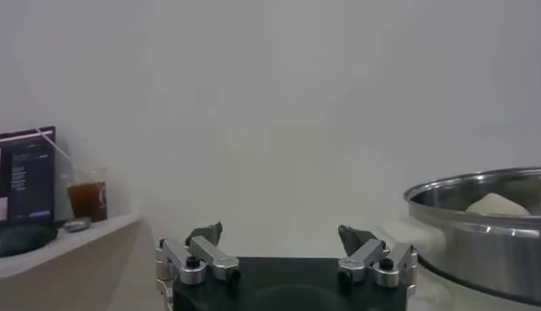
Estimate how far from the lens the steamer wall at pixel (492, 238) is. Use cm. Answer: 25.5 centimeters.
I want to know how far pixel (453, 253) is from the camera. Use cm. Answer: 28.3 centimeters.
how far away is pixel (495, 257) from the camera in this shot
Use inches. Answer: 10.0 inches.
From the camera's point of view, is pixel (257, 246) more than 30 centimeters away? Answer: Yes.
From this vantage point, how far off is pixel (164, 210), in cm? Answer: 71.9 centimeters.
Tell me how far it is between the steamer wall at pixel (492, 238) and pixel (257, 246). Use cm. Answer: 51.8 centimeters.
